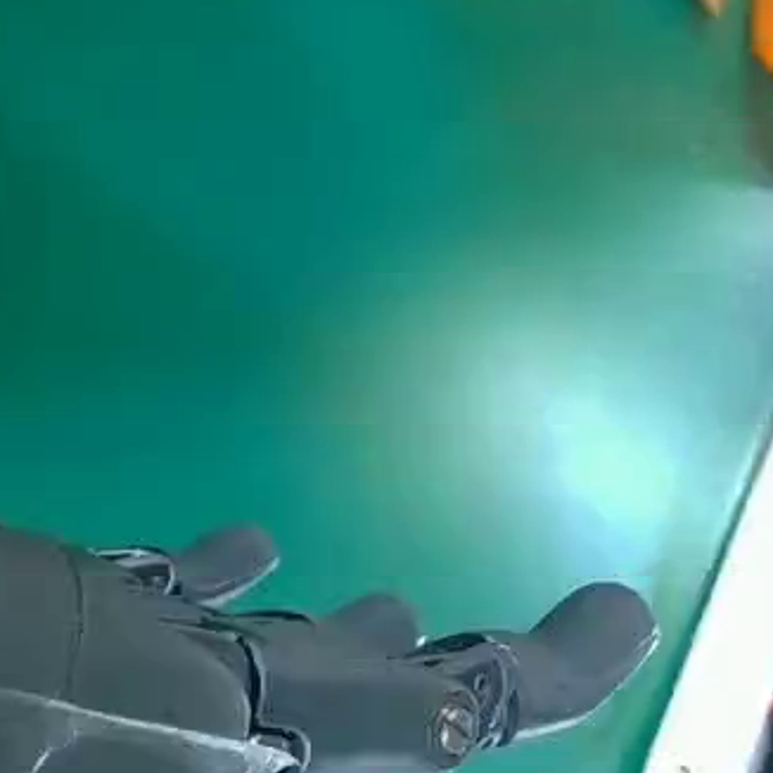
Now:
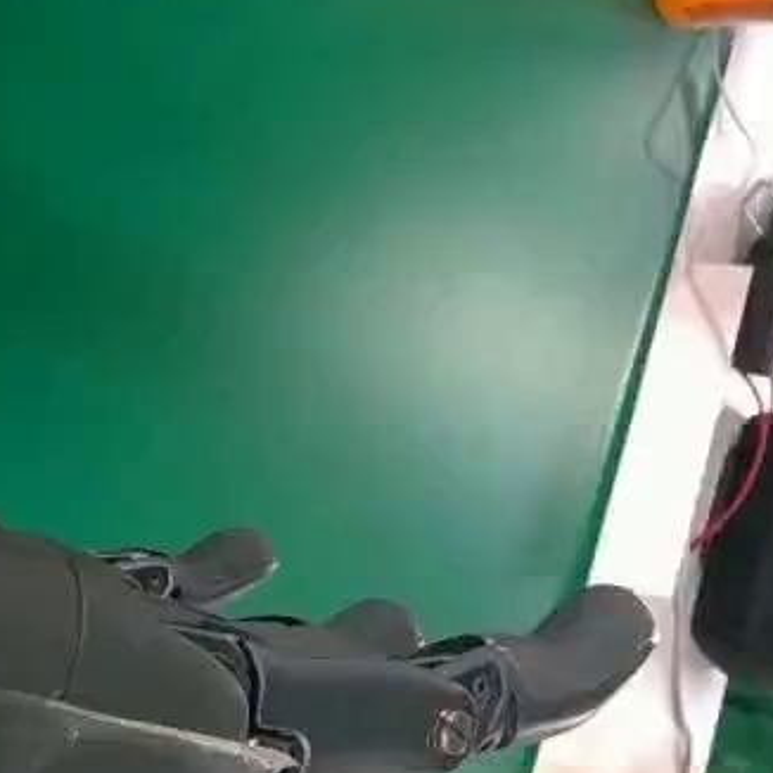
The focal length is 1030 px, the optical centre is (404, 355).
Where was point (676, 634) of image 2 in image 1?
out of view
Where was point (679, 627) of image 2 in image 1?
out of view
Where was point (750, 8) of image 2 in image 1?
out of view
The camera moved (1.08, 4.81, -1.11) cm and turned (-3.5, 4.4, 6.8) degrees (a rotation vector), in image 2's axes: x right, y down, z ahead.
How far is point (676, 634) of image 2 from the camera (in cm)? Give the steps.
Same point in image 1: out of view, so can't triangulate
Estimated depth ≈ 97.6 cm
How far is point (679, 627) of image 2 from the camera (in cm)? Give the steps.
Same point in image 1: out of view, so can't triangulate
Estimated depth ≈ 97.2 cm
